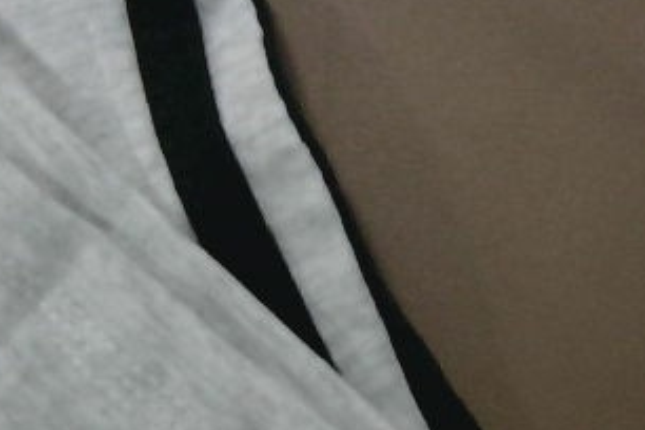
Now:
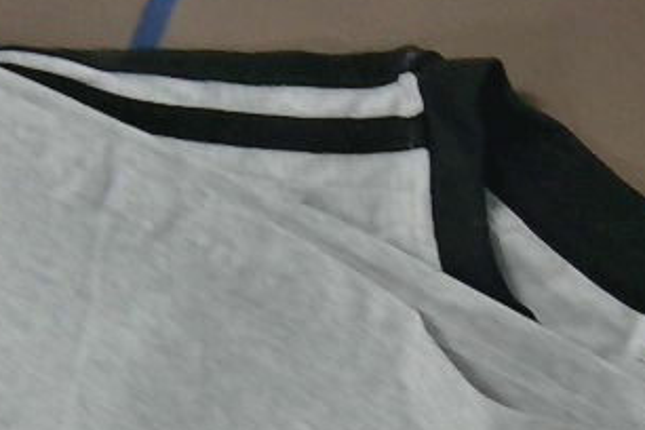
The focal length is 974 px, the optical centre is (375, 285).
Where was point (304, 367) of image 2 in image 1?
out of view
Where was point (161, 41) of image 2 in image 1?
out of view
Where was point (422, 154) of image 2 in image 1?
out of view
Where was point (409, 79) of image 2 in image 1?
out of view
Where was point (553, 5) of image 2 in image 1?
out of view
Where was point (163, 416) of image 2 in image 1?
out of view
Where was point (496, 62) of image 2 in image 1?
out of view
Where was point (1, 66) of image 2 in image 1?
out of view
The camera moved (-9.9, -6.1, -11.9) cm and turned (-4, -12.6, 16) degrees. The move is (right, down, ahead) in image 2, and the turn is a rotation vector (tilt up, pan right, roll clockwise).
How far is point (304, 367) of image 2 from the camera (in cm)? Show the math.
Match in image 1: out of view, so can't triangulate
Depth ≈ 32.1 cm
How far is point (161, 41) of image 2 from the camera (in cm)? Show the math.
Match in image 1: out of view, so can't triangulate
Depth ≈ 32.3 cm
